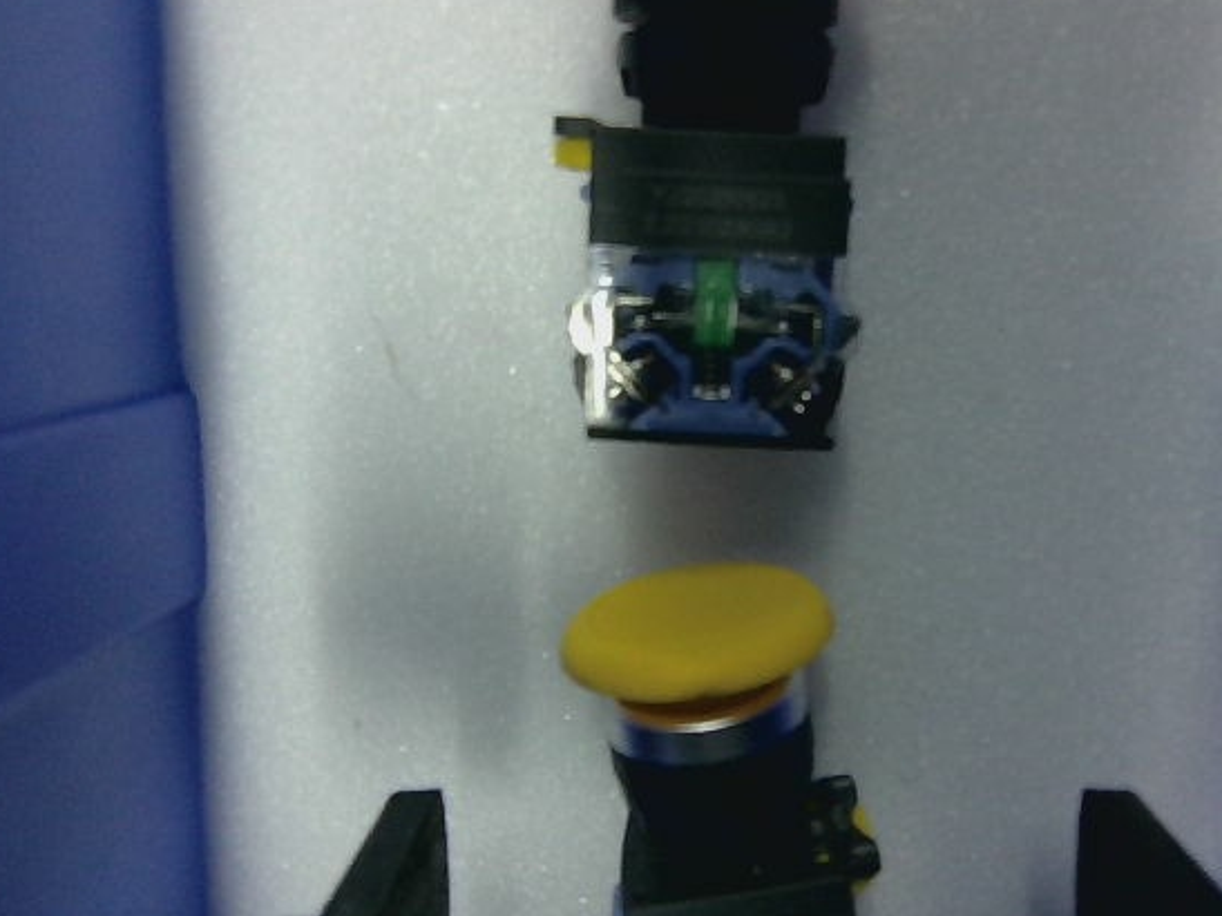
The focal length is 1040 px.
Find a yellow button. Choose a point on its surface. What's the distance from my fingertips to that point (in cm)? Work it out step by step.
Where the fingertips would meet: pixel (772, 811), depth ≈ 16.0 cm
Yellow button: pixel (722, 626), depth ≈ 14.7 cm
Ahead = object depth - fingertip depth = 14.7 - 16.0 = -1.3 cm
Right of the fingertips ≈ -0.8 cm
Down from the fingertips ≈ -3.1 cm
Distance = √(ahead² + right² + down²) = √((-1.3)² + (-0.8)² + (-3.1)²) = 3.5 cm
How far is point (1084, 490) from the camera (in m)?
0.165
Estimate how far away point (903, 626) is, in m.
0.168
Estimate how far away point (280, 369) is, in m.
0.161
